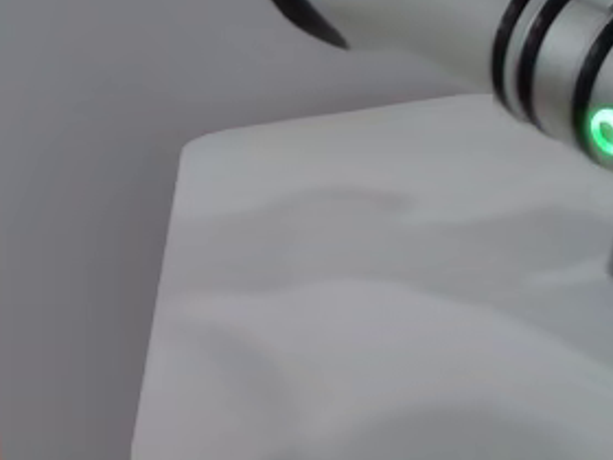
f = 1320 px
Is the surface at (276, 150) or the surface at (528, 364) the nearer one?
The surface at (528, 364)
Is the surface at (502, 169) nearer to the point the photo was taken from than the surface at (217, 401)? Write 1 for yes and 0 for no.
0
Depth reading at the surface at (609, 191)?
About 63.9 cm
Tell me how far into the scene the surface at (265, 132) sits, measured from the camera.
About 79.1 cm
How far does the surface at (576, 388) lie from the point of view of this shot?
About 46.7 cm
Give the 3D distance separating the surface at (276, 150) and the surface at (609, 191).
About 20.0 cm
